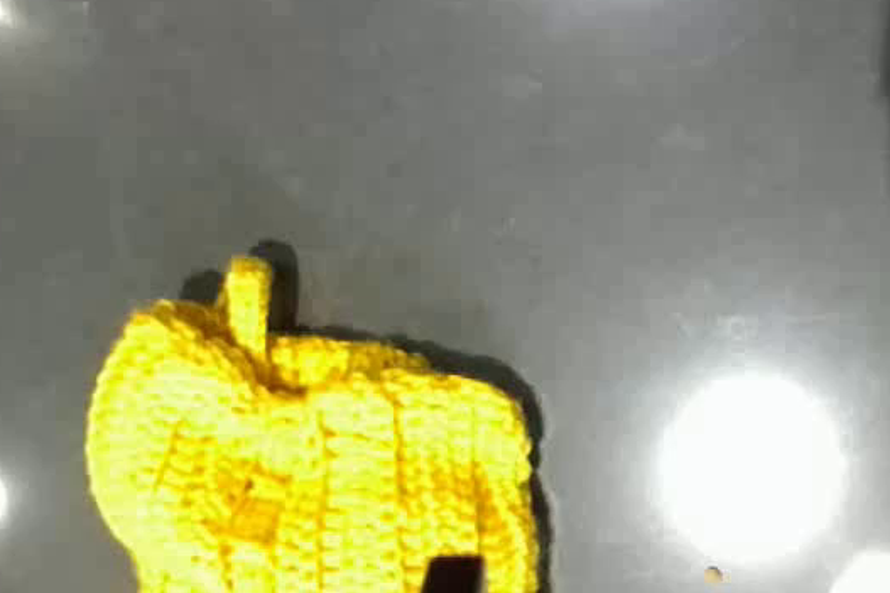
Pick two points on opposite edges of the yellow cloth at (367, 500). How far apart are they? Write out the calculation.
Real span ≈ 15.4 cm
Edge pixels: (105, 517), (528, 491)
Span in pixels = √((528 - 105)² + (517 - 491)²) = 424 px
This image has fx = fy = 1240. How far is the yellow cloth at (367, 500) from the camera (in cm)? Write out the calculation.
Distance from the camera = focal length × real span / span in pixels = 1240 × 15.4 / 424 = 45.0 cm
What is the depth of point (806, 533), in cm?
43.2
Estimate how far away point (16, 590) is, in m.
0.529
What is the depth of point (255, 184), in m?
0.460
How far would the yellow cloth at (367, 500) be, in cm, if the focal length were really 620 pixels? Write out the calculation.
Distance from the camera = focal length × real span / span in pixels = 620 × 15.4 / 424 = 22.5 cm
